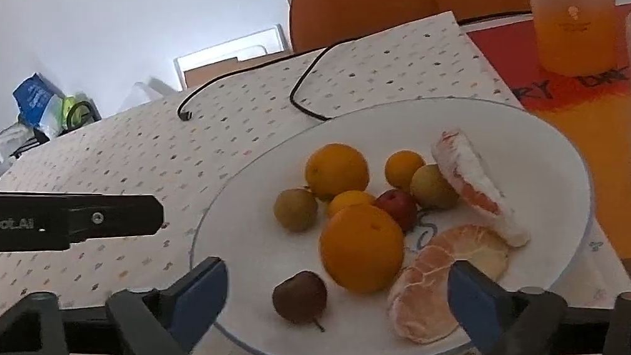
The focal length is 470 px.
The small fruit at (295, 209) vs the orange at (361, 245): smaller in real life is the small fruit.
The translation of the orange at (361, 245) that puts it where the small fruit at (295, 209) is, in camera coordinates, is 0.034 m to the left, 0.010 m up and 0.052 m forward.
